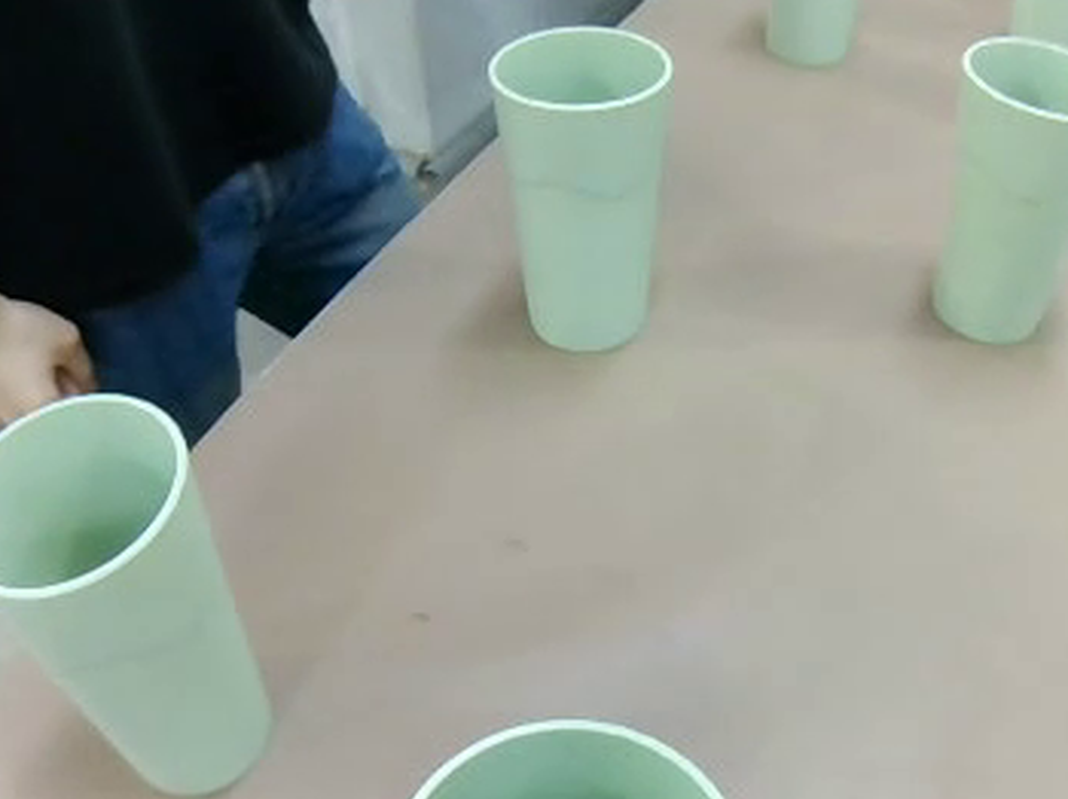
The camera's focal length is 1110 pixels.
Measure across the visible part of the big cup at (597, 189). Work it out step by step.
Real size ≈ 7.3 cm
Opposite edges: (514, 189), (660, 189)
Apparent size = 660 - 514 = 146 px
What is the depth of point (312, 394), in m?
0.594
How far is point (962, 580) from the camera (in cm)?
50.5
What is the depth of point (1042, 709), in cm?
46.0
